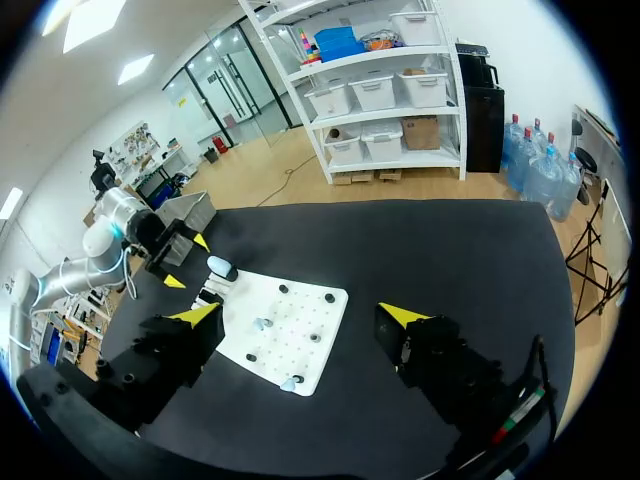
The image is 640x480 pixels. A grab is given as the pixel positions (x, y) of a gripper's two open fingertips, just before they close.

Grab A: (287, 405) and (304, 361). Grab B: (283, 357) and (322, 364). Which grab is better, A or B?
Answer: A

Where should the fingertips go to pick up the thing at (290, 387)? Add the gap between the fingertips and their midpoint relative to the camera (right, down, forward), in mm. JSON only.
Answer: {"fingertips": [[284, 378], [309, 388]], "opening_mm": 37, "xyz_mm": [-13, 185, 213]}

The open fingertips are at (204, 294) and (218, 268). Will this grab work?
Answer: No

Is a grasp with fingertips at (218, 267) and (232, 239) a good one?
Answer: No

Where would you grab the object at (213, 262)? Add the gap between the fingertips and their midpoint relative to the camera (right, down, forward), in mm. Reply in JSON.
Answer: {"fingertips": [[222, 289], [227, 255]], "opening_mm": 79, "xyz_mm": [-154, 71, 372]}

